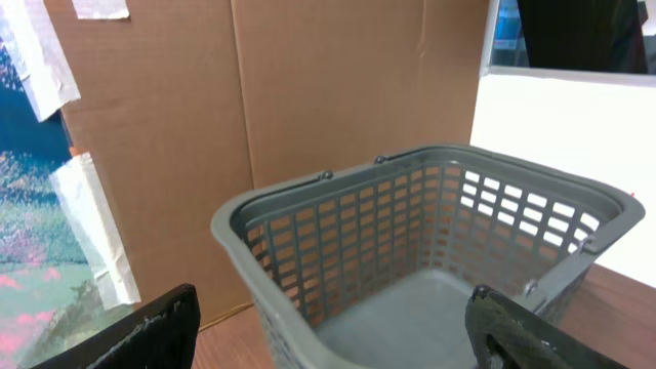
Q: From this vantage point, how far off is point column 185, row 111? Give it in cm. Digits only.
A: 43.2
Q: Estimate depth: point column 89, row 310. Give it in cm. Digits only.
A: 44.9
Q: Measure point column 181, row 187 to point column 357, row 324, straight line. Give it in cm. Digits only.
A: 33.6
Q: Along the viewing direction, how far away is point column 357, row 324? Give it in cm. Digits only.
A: 52.6
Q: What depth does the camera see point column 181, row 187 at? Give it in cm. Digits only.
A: 46.2
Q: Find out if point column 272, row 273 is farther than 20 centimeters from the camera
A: Yes.
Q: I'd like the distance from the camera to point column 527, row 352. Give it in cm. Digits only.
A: 6.7
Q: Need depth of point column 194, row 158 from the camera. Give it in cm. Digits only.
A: 45.9
